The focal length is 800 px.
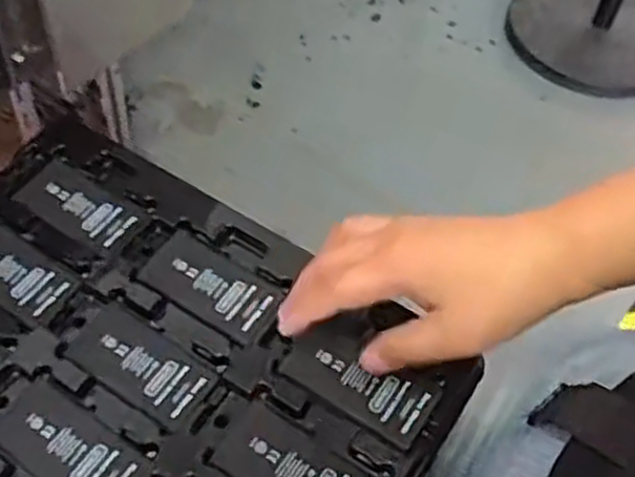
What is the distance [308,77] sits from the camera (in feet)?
4.618

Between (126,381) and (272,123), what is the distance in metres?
0.948

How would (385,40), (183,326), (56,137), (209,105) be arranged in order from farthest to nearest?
1. (385,40)
2. (209,105)
3. (56,137)
4. (183,326)

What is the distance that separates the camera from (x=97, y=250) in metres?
0.497

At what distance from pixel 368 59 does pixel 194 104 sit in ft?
1.096

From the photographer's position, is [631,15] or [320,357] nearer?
[320,357]

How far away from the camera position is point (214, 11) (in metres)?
1.459

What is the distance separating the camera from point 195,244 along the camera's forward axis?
1.642ft

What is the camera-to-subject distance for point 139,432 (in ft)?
1.417

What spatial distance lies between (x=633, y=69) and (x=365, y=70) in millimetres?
493

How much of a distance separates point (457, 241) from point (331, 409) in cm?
13.0

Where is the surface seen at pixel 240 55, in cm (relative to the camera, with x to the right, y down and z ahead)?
(-13.6, -32.5, 140.6)

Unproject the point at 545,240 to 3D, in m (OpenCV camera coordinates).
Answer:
(0.100, 0.001, 0.354)

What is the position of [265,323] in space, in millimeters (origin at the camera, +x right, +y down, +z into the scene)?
(-31, 50, 466)

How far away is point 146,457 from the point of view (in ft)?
1.392

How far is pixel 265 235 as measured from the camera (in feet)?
1.648

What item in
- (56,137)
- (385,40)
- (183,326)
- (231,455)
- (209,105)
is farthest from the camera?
(385,40)

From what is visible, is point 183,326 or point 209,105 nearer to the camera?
point 183,326

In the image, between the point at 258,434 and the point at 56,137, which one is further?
the point at 56,137

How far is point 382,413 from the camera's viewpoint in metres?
0.442

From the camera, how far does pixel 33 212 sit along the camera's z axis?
51.0 cm

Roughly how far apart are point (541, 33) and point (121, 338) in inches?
48.59

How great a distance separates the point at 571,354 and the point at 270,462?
17.8 cm
